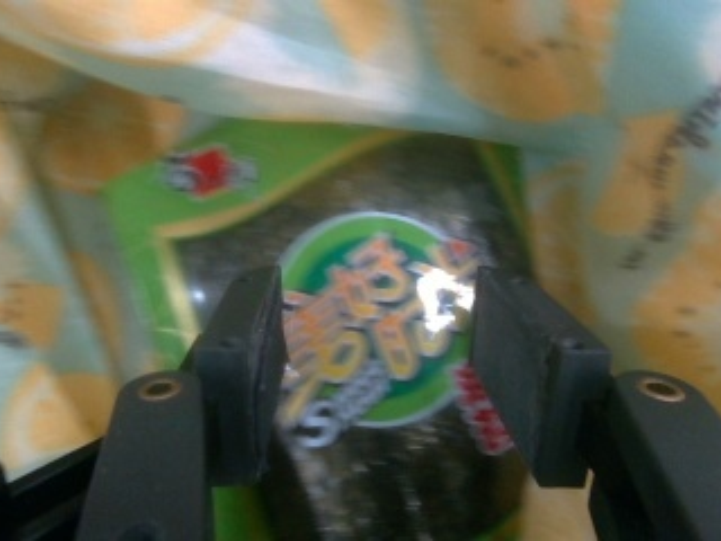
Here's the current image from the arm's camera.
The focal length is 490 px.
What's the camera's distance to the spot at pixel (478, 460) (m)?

0.115 m or so.

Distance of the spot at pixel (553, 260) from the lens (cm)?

12.5 cm or so.

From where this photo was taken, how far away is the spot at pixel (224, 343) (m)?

Around 0.072 m.

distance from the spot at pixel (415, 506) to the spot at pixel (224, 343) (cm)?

Best guess: 6.9 cm.

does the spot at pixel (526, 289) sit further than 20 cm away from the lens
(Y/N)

N

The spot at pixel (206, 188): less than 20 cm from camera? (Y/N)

Y

